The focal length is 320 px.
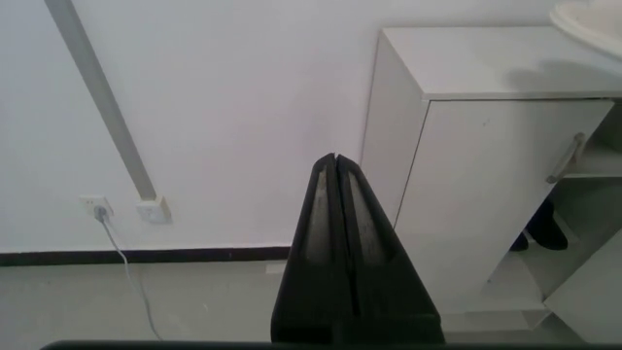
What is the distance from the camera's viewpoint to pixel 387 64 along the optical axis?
495 mm

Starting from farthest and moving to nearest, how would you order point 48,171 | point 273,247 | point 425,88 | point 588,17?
point 273,247, point 48,171, point 425,88, point 588,17

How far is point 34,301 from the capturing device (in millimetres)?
883

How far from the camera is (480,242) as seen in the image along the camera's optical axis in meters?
0.541

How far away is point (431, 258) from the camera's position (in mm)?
564

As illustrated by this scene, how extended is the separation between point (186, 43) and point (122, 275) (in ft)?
2.404

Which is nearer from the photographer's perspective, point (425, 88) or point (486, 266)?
point (425, 88)

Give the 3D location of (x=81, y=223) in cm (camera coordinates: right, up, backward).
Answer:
(-60.6, -12.0, -84.4)

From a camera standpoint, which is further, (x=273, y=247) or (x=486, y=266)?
(x=273, y=247)

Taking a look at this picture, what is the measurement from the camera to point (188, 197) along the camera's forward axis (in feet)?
2.596

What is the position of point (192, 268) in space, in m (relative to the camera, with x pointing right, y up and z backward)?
(-0.348, -0.272, -0.954)

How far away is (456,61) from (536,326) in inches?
31.10

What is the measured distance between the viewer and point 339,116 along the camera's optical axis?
654 mm

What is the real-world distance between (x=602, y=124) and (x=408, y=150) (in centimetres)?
48.9

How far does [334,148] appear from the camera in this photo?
704mm

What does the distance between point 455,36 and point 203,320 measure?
86.7 cm

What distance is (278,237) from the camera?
915 mm
